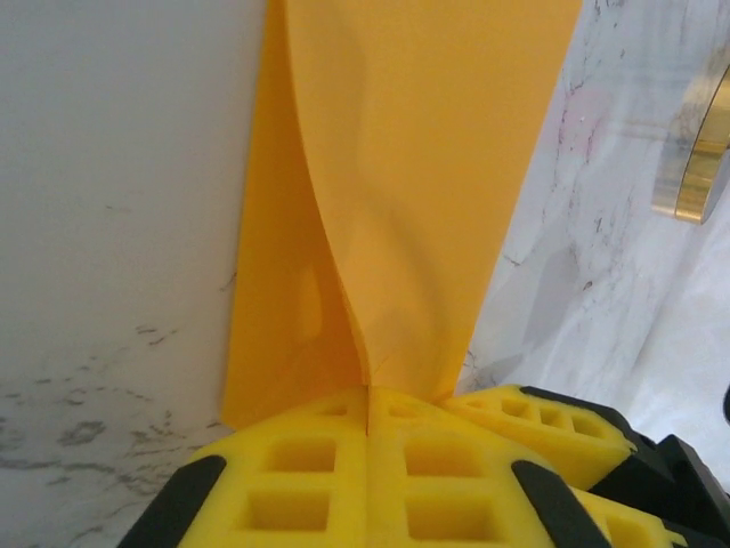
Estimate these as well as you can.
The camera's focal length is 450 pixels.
Quick one: depth of the white marble-patterned worktop seen at (x=114, y=206)?
(a) 5.8 cm
(b) 3.5 cm
(a) 5.8 cm
What distance is pixel (x=217, y=389) from the camera at?
(a) 1.7 cm
(b) 3.8 cm
(c) 8.2 cm
(d) 17.7 cm
(c) 8.2 cm
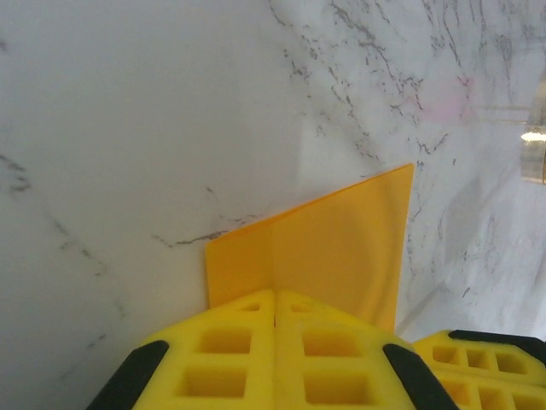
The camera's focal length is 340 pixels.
Quick one: depth of pixel (x=354, y=195)?
(a) 21.5 cm
(b) 11.0 cm
(b) 11.0 cm
What distance is the paper seen at (x=341, y=243) from the camera at?
(a) 11.1 cm
(b) 3.3 cm
(c) 6.1 cm
(a) 11.1 cm
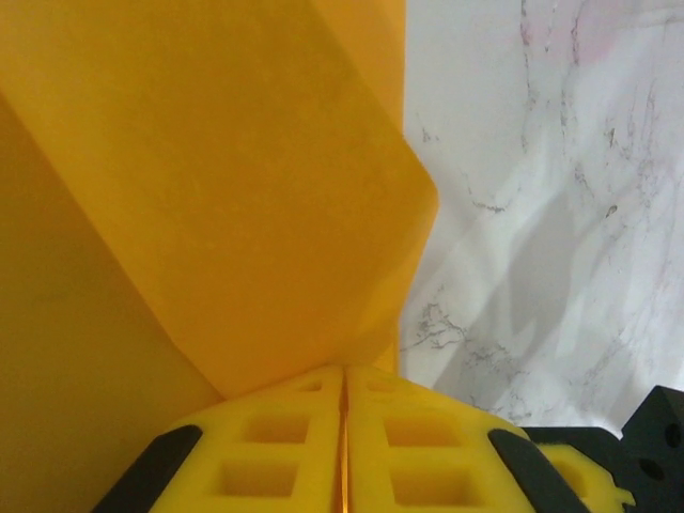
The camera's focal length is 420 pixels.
Quick one: depth of the yellow paper sheet seen at (x=214, y=192)?
(a) 11.1 cm
(b) 6.2 cm
(b) 6.2 cm
What distance is pixel (x=245, y=296) from the camera at?
(a) 3.7 cm
(b) 7.0 cm
(b) 7.0 cm
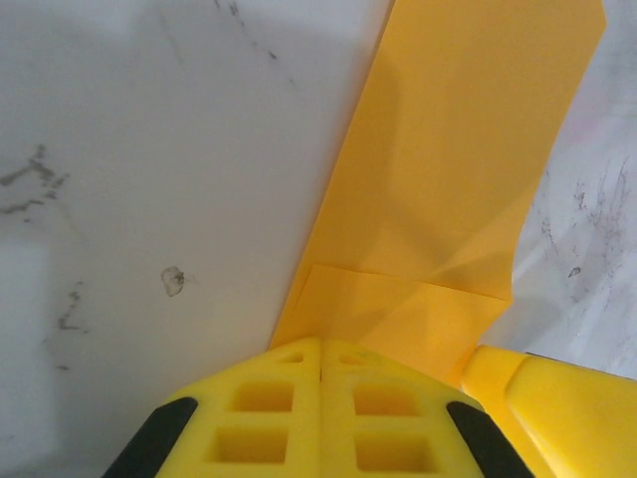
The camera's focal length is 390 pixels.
Quick one: depth of pixel (x=290, y=75)?
(a) 14.1 cm
(b) 6.9 cm
(c) 29.1 cm
(d) 3.3 cm
(b) 6.9 cm
What distance is the sheet seen at (x=458, y=169) from the camera at?
(a) 1.8 cm
(b) 6.0 cm
(c) 10.8 cm
(d) 3.3 cm
(c) 10.8 cm
